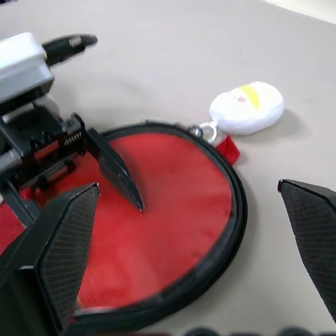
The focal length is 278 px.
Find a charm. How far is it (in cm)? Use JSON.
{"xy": [246, 108], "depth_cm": 25.7}
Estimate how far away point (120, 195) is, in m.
0.220
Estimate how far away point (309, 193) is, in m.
0.085
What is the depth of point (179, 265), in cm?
18.1
